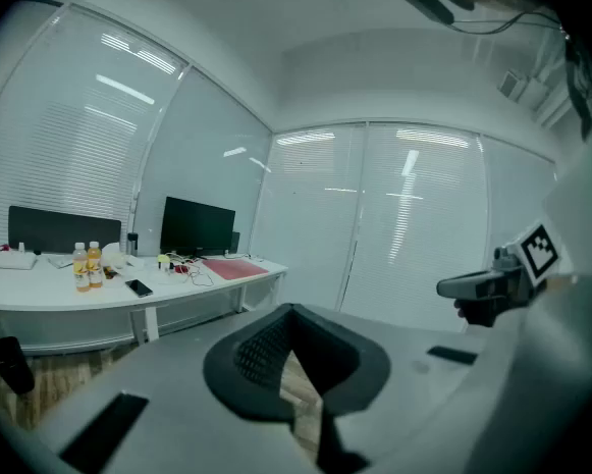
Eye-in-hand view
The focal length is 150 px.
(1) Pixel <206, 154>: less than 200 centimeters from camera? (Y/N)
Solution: Y.
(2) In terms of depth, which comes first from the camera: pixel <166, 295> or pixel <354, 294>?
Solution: Pixel <166, 295> sits closer.
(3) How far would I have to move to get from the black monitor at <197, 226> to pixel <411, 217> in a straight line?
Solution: I get 177.3 centimeters.
